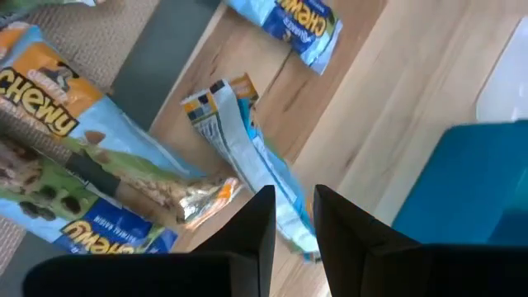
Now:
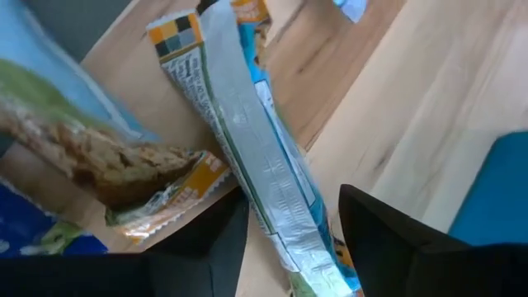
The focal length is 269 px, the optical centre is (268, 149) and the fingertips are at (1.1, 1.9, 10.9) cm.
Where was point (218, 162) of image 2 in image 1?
[235, 181]
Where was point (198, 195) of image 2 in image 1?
[225, 201]
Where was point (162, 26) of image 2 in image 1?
[191, 102]
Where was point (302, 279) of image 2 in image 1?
[294, 243]
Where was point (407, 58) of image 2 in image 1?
[368, 82]
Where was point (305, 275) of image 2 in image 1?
[295, 240]
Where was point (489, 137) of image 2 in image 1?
[438, 132]
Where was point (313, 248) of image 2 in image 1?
[297, 226]
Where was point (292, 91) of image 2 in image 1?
[280, 124]
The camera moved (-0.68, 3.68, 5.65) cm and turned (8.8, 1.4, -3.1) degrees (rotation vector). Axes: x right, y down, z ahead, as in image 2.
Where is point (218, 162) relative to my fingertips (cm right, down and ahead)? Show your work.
Same point in image 1: (235, 181)
Lens distortion: small
With the camera's turn undone = (235, 181) rotated by (-8.8, -1.4, 3.1) degrees = (224, 222)
Disparity in y = 222 - 162 = 60 px
Pixels from centre = 222 - 149 = 73 px
Depth = (focal length * move down - pixels from centre * move ahead) / disparity = (269 * 3.68 - 73 * 5.65) / 60 = (989.92 - 412.45) / 60 = 577.47 / 60 = 9.6 cm
Right of the camera = (x - centre x) * depth / focal length = (218 - 268) * 9.6 / 269 = -1.8 cm
Down from the camera = (y - centre y) * depth / focal length = (162 - 149) * 9.6 / 269 = 0.5 cm
Offset = (right, down, depth) - fingertips = (-1.8, 0.5, 9.6) - (1.1, 1.9, 10.9) = (-2.9, -1.4, -1.3) cm
If I closed now, would that point be between the fingertips? maybe
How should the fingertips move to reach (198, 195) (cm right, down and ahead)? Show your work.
Same point in image 1: (225, 201)
Lens distortion: small
With the camera's turn undone = (225, 201) rotated by (-8.8, -1.4, 3.1) degrees = (212, 243)
Disparity in y = 243 - 195 = 48 px
Pixels from centre = 243 - 149 = 94 px
Depth = (focal length * move down - pixels from centre * move ahead) / disparity = (269 * 3.68 - 94 * 5.65) / 48 = (989.92 - 531.1) / 48 = 458.82 / 48 = 9.6 cm
Right of the camera = (x - centre x) * depth / focal length = (198 - 268) * 9.6 / 269 = -2.5 cm
Down from the camera = (y - centre y) * depth / focal length = (195 - 149) * 9.6 / 269 = 1.6 cm
Offset = (right, down, depth) - fingertips = (-2.5, 1.6, 9.6) - (1.1, 1.9, 10.9) = (-3.6, -0.3, -1.3) cm
If I closed now, would that point be between the fingertips? maybe
